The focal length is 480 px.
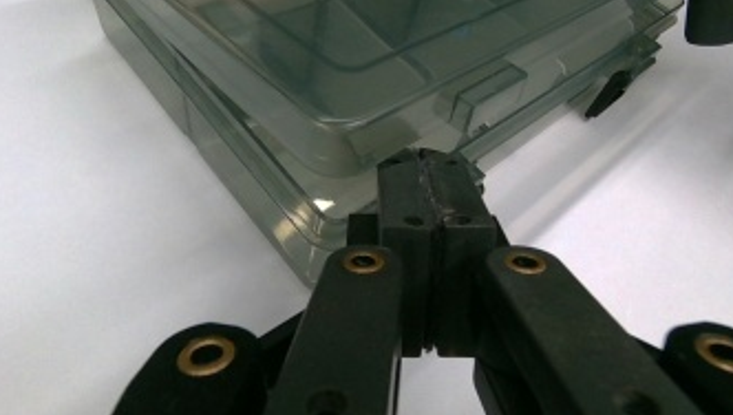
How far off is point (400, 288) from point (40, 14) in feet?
0.59

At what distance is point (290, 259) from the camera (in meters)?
0.14

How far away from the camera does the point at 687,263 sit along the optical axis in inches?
6.73

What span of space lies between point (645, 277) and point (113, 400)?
0.17 meters

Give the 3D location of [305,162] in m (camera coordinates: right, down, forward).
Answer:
(-0.013, -0.010, 0.101)

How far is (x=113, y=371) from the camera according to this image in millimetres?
117

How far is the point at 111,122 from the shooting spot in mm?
155

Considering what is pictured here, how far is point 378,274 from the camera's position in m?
0.07

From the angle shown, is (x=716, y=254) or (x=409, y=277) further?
(x=716, y=254)

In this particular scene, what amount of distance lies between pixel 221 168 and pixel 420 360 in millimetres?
80

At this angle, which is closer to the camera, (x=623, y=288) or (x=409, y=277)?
(x=409, y=277)

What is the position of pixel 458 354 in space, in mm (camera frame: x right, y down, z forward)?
(16, 25, 83)

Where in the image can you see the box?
(358, 23)

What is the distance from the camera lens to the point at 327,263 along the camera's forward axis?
72 millimetres

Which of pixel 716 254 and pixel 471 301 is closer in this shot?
pixel 471 301

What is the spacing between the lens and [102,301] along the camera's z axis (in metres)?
0.12

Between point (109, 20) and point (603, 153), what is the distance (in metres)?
0.19

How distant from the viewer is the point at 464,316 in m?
0.08
